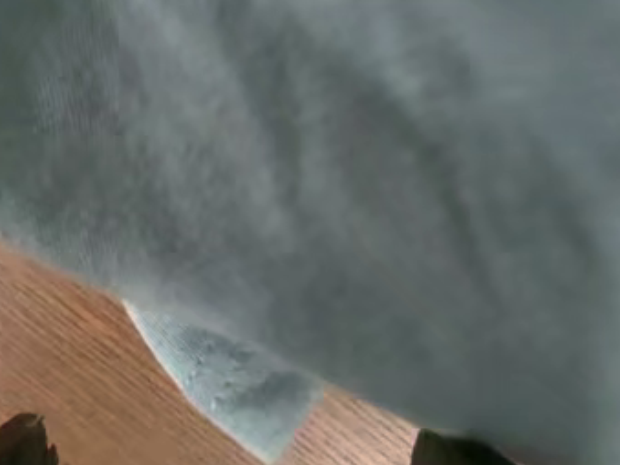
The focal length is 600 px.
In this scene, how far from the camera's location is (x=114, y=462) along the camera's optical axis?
13.7 centimetres

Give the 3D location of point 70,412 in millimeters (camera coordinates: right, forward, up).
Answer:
(-57, 135, -43)

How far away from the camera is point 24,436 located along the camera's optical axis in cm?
8.0

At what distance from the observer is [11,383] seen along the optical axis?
13.6 cm

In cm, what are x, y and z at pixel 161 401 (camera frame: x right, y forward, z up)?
(-3.3, 12.9, -3.8)

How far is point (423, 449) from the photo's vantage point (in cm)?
9.5

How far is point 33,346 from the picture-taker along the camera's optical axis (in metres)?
0.131

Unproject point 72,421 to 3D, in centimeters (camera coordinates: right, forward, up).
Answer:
(-5.7, 13.6, -4.5)

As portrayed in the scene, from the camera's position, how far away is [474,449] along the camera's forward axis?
83mm

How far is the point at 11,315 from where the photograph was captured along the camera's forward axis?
0.426ft

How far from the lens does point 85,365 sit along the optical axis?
0.130 m

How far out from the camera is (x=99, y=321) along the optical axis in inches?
4.96
